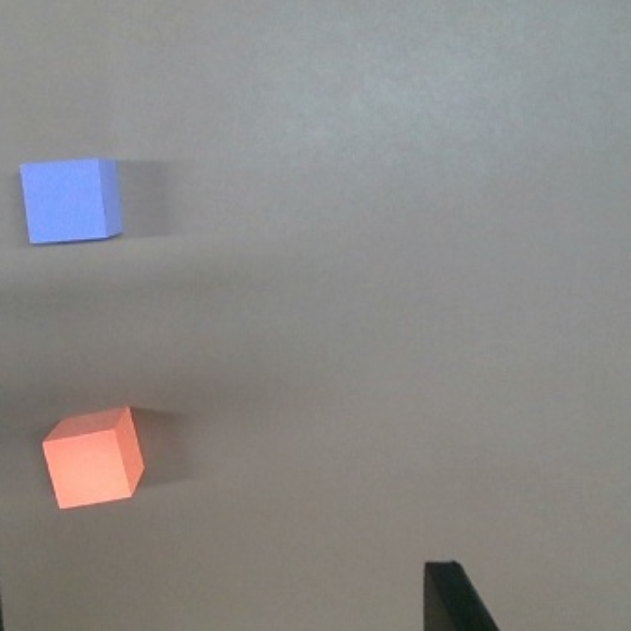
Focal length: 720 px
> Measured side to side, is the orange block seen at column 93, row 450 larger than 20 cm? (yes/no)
No
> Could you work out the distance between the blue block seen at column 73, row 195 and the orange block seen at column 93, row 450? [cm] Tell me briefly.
Roughly 20.3 cm in a straight line.
